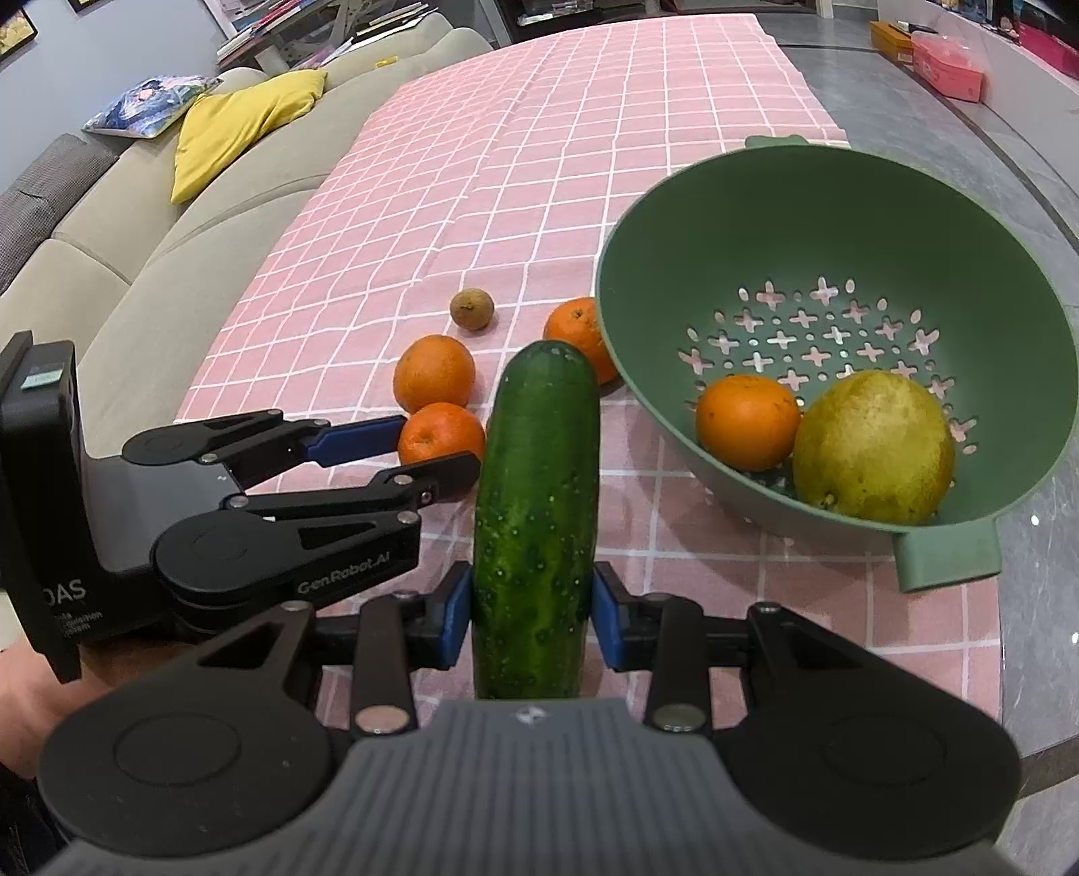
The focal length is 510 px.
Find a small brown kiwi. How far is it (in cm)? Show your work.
Pixel: (470, 308)
Endpoints: (462, 328), (481, 290)
Apparent size = √((481 - 462)² + (328 - 290)²) = 42 px
Actual size ≈ 2.7 cm
Depth = focal length · actual size / apparent size = 510 · 2.7 / 42 = 32.8 cm
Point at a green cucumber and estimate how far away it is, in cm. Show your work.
Pixel: (537, 503)
Endpoints: (475, 517), (597, 522)
Apparent size = √((597 - 475)² + (522 - 517)²) = 122 px
Actual size ≈ 3.0 cm
Depth = focal length · actual size / apparent size = 510 · 3.0 / 122 = 12.5 cm
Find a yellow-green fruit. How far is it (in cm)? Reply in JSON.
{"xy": [875, 448], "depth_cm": 14.6}
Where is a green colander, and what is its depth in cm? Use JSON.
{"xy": [807, 265], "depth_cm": 24.3}
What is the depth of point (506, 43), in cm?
211.5
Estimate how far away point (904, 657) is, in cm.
15.5
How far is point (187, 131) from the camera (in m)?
0.99
